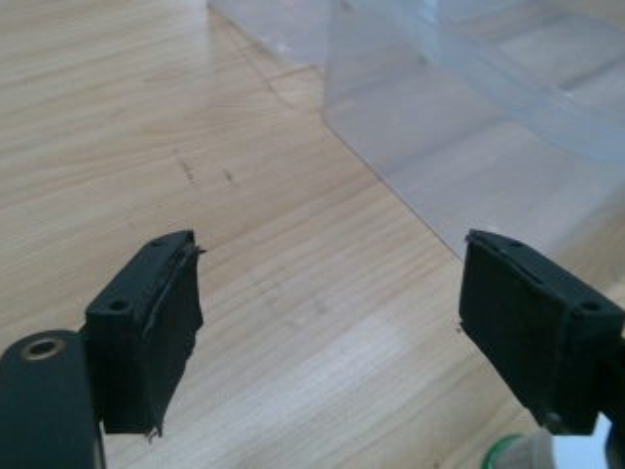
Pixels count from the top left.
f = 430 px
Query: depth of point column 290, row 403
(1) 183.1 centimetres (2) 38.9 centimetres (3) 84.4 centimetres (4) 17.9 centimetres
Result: 4
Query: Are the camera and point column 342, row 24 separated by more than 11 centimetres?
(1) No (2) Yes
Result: 2
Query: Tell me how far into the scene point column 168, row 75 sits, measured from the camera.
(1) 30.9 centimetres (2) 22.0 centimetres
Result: 1
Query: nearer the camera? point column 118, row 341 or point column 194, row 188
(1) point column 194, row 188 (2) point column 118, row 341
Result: 2
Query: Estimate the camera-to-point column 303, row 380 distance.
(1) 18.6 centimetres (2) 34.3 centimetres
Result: 1
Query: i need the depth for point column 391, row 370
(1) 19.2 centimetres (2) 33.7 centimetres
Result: 1
